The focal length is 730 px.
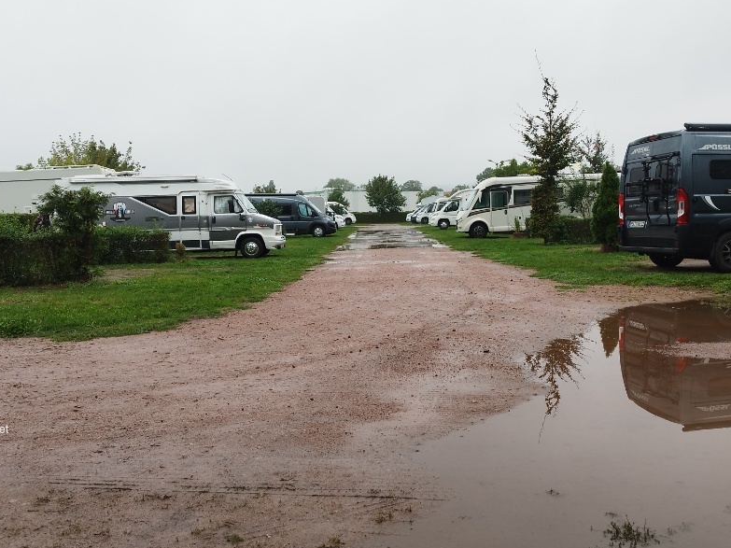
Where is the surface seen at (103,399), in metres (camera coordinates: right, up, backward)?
(-2.17, -1.04, -6.09)

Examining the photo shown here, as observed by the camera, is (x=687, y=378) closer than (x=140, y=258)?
Yes

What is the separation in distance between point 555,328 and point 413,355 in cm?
227

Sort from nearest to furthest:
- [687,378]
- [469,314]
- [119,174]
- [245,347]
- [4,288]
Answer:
1. [687,378]
2. [245,347]
3. [469,314]
4. [4,288]
5. [119,174]

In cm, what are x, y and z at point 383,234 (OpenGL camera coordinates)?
(102, 224, -4161)

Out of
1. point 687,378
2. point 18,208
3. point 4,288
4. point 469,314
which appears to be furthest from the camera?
point 18,208

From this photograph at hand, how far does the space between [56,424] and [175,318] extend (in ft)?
15.3

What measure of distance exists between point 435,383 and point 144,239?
51.2 ft

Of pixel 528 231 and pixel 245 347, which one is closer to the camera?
pixel 245 347

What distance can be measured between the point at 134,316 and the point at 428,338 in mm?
4334

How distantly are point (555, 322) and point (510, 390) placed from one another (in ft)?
11.3

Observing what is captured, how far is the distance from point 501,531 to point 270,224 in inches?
795

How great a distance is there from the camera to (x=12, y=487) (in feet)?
13.8

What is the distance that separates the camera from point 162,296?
12.0 meters

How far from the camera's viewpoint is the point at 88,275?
14.6 metres

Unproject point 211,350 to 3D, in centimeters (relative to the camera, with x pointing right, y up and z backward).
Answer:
(-168, -84, -801)

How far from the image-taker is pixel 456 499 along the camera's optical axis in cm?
384

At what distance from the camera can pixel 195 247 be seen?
2295 centimetres

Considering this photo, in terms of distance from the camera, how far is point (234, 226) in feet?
74.4

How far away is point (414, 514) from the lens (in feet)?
12.1

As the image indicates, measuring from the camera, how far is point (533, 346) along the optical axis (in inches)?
305

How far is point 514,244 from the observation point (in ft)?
86.7

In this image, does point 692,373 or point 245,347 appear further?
point 245,347
